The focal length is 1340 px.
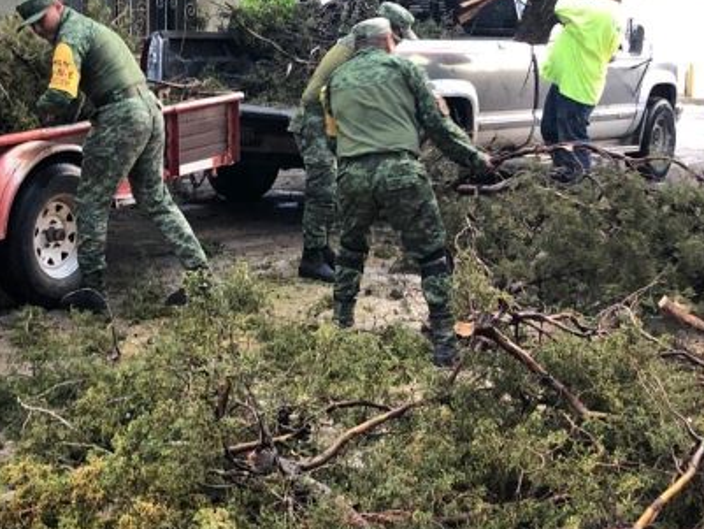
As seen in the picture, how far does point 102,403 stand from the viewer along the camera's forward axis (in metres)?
5.10

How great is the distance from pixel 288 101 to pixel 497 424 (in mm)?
5975

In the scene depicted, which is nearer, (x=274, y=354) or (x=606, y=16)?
(x=274, y=354)

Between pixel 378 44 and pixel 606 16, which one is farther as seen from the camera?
pixel 606 16

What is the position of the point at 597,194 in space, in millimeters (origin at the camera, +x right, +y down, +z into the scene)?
(1327, -381, 7275)

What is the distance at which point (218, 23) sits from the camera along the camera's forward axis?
1133 cm

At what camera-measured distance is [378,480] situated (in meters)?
4.26

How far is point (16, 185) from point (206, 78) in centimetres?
300

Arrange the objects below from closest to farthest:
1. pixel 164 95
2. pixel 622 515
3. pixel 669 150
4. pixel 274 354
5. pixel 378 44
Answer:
pixel 622 515 → pixel 274 354 → pixel 378 44 → pixel 164 95 → pixel 669 150

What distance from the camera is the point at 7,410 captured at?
18.8 ft

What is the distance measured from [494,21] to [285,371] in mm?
6415

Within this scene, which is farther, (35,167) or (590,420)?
(35,167)

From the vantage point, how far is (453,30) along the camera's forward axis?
10.7 metres

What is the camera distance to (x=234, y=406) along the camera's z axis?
4480 millimetres

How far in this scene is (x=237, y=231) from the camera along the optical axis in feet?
34.3

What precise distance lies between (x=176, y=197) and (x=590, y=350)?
7660 mm

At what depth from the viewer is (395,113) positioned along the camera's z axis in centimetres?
661

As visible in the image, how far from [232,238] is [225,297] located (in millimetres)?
5381

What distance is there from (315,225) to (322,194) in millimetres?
306

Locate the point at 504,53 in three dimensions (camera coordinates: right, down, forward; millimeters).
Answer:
(1182, -1630, 10338)

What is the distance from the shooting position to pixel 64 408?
5442mm

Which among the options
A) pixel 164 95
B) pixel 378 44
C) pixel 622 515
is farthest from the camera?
pixel 164 95

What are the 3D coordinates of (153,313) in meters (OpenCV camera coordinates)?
(-1.13, 0.28, 7.64)
